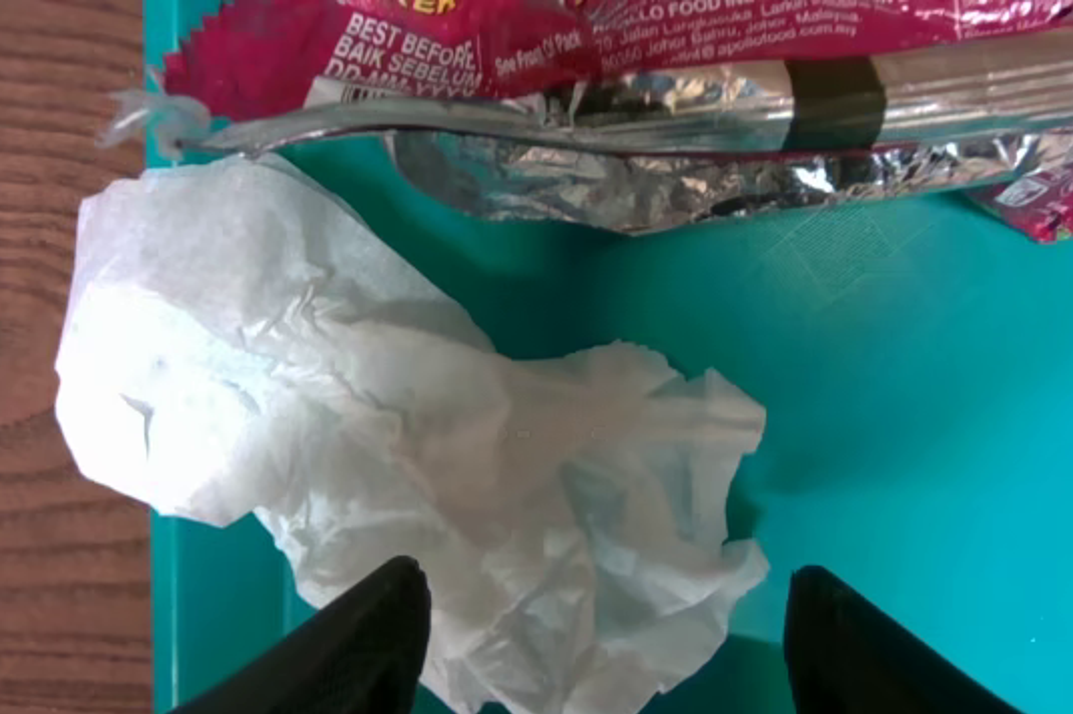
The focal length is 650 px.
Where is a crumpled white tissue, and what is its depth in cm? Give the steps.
Position in the image: (410, 462)
Endpoints: (70, 291), (730, 613)
Span in pixels = sqrt((730 - 70)**2 + (613 - 291)**2) = 734 px
True span ~ 10.4 cm
Distance = focal length * true span / span in pixels = 650 * 10.4 / 734 = 9.2 cm
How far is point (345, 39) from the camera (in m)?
0.075
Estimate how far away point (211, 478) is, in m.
0.092
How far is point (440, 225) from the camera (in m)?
0.111
